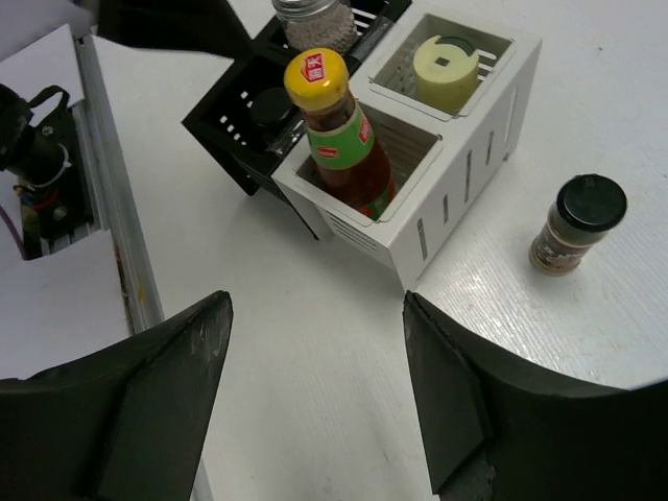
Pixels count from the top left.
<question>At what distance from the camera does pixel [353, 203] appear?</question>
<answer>Roughly 291 mm.</answer>
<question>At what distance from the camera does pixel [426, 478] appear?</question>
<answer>Roughly 323 mm.</answer>
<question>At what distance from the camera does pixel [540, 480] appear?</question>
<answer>Roughly 59 mm.</answer>
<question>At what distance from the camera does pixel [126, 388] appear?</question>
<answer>Roughly 77 mm.</answer>
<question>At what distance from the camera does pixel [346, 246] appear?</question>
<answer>Roughly 409 mm.</answer>
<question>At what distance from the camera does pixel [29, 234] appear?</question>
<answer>Roughly 521 mm.</answer>
